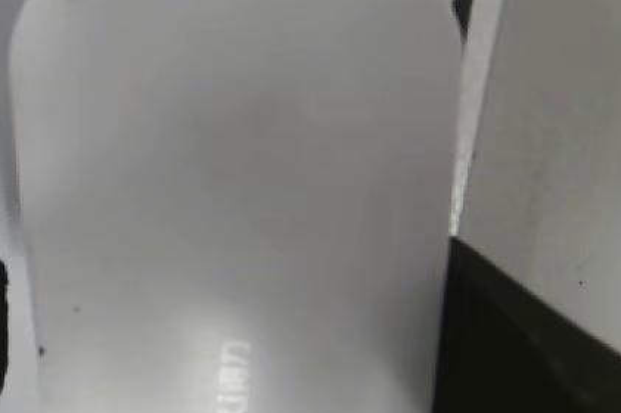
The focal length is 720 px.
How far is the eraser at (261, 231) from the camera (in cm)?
10.4
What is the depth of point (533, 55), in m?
0.13
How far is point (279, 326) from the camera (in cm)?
10.7
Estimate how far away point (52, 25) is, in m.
0.10
